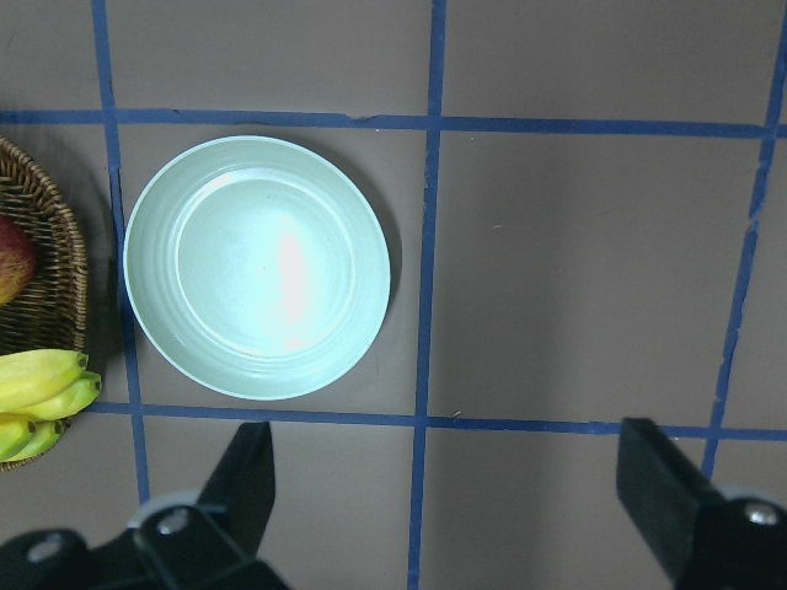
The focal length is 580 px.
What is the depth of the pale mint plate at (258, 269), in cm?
42.2
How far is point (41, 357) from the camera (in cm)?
37.5
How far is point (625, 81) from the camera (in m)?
0.399
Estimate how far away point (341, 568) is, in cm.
51.0
